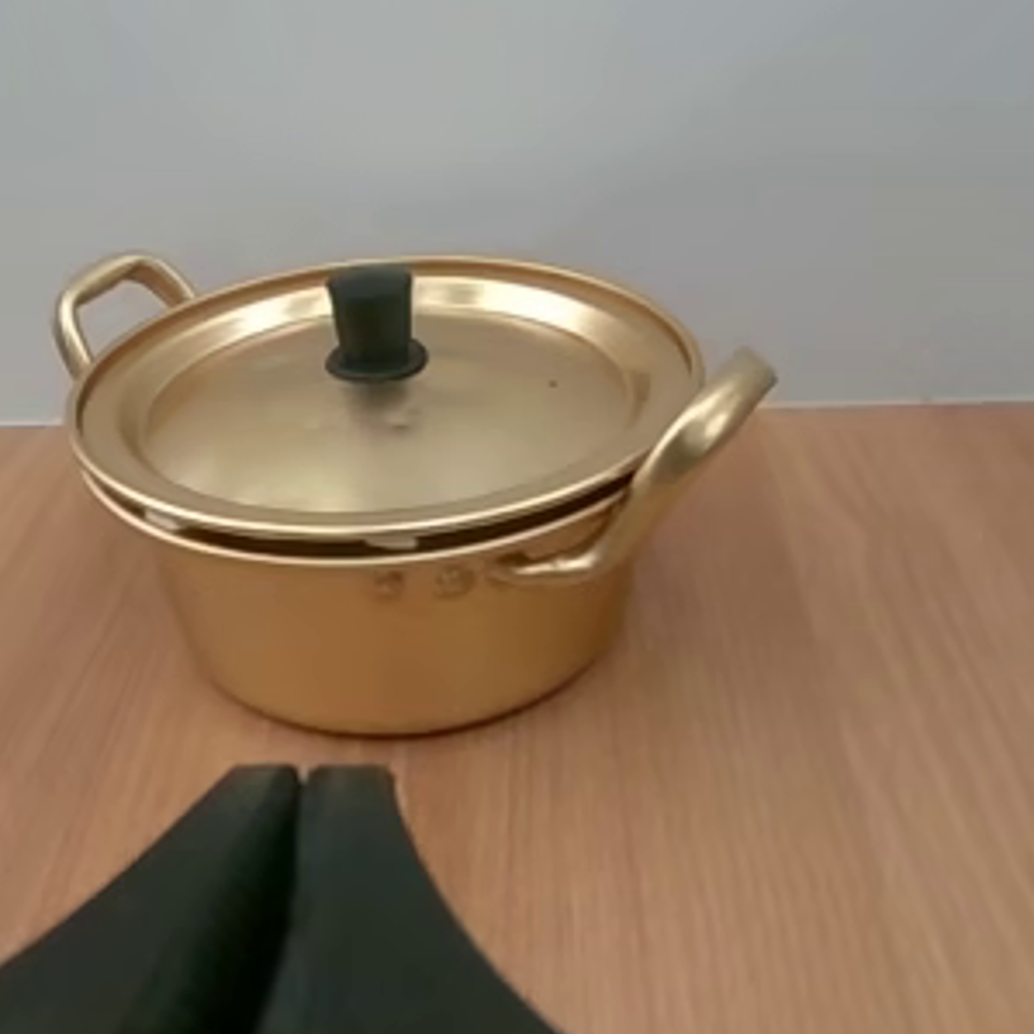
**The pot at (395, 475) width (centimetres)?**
I'd say 13.7 centimetres.

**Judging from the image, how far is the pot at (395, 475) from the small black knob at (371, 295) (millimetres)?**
It's about 59 millimetres.

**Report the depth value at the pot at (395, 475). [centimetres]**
Its depth is about 31.2 centimetres.

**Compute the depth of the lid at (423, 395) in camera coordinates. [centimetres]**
Estimated at 34.5 centimetres.

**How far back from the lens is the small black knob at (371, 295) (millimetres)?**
I'd estimate 347 millimetres.

